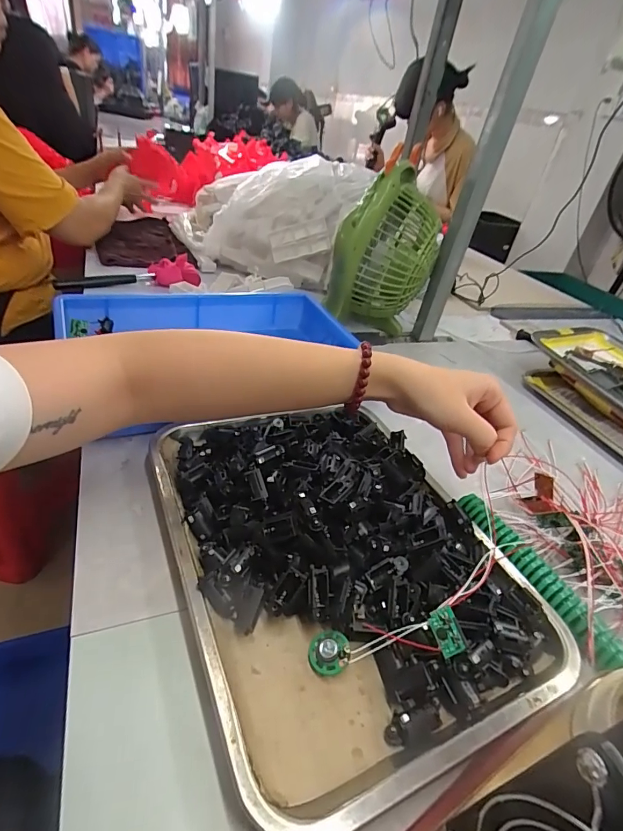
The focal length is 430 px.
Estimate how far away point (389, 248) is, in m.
0.616
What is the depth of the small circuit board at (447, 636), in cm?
28.9
